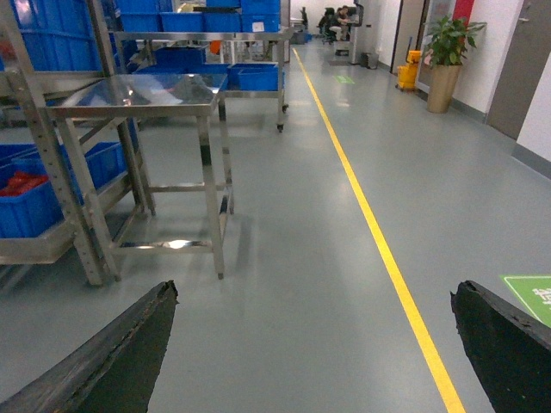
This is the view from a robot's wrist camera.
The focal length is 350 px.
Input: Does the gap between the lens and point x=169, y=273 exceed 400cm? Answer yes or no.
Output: no
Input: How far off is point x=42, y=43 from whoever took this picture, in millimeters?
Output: It's 1316mm away.
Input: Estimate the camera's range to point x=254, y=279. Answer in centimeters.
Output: I'd estimate 156.9cm.
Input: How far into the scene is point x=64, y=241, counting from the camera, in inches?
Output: Roughly 51.6in from the viewpoint.
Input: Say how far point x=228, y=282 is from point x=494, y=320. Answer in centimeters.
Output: Roughly 152.2cm in a straight line.
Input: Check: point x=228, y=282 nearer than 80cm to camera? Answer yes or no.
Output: no
